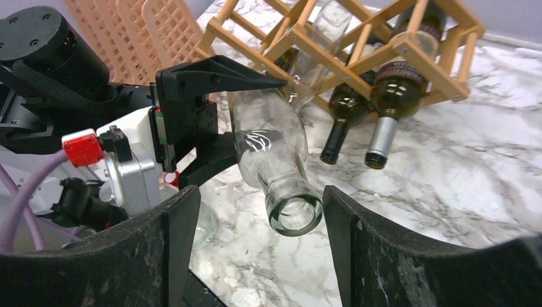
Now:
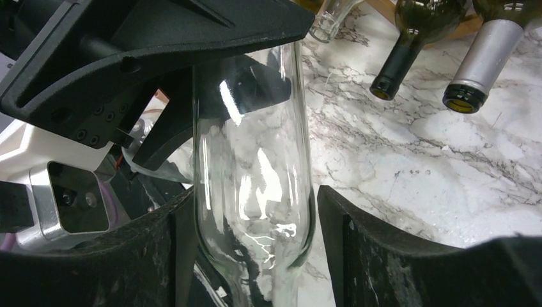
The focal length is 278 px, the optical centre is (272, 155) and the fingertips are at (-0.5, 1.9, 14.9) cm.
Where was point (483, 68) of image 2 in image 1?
[382, 143]
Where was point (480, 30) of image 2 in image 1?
[377, 121]
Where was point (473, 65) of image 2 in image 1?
[376, 141]
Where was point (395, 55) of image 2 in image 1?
[333, 135]
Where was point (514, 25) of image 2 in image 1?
[393, 119]
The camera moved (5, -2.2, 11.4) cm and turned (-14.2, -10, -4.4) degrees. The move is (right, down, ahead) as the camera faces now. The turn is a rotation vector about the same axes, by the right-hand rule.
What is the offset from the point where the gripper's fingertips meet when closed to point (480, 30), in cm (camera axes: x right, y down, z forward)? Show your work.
In image 1: (377, 121)
Lens distortion: small, but the shift is too small to rely on once the turn is undone
Estimated depth: about 21.8 cm
Right of the camera: about 16.6 cm
Down from the camera: about -9.9 cm
From the fingertips = (right, down, depth) - fingertips = (16.6, -9.9, 21.8) - (-0.5, 1.9, 14.9) = (17.1, -11.8, 6.9) cm
Would the fingertips close on that exact spot? no
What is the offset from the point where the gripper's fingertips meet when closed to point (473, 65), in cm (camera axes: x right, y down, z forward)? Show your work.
In image 1: (376, 141)
Lens distortion: small
Corrected for the turn = (376, 141) rotated by (14.2, 10, 4.4) degrees = (446, 76)
Disparity in x = 446 - 473 = -27 px
Pixels from centre = 446 - 272 = 174 px
Depth = (focal length * move right - pixels from centre * move ahead) / disparity = (278 * 5 - 174 * 11.4) / (-27) = (1390 - 1983.6) / (-27) = -593.6 / (-27) = 22.0 cm
Right of the camera: about 16.1 cm
Down from the camera: about -7.2 cm
From the fingertips = (right, down, depth) - fingertips = (16.1, -7.2, 22.0) - (-0.5, 1.9, 14.9) = (16.6, -9.1, 7.1) cm
Would the fingertips close on that exact spot? no
